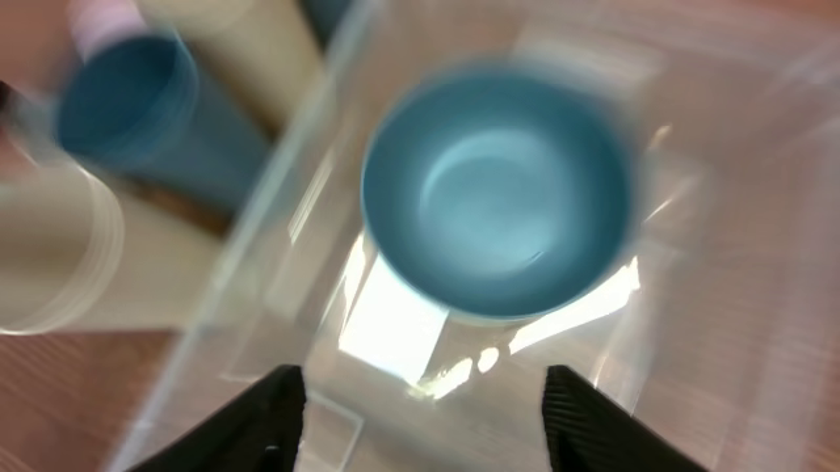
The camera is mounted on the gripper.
<question>What movement along the gripper's own three axes takes its tips to the big blue cup @ (162, 137)? I need it in millimeters.</question>
<answer>left by 139 / up by 24 / forward by 158</answer>
<question>What is the distance that the fingertips are from the blue bowl @ (500, 181)? I need it in millimeters. Digits only.</question>
<answer>260</answer>
